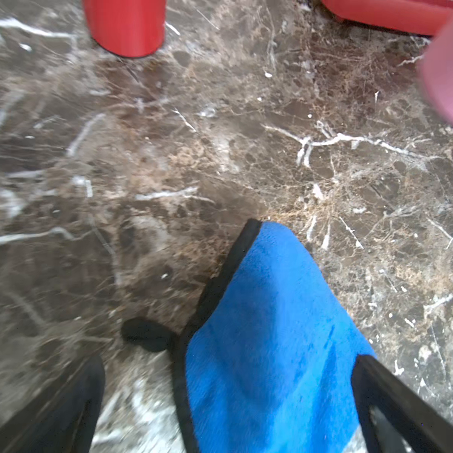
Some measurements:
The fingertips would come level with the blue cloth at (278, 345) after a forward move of 3 centimetres.
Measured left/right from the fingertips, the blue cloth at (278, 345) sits 3 centimetres to the right.
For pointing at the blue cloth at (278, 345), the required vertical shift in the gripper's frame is down.
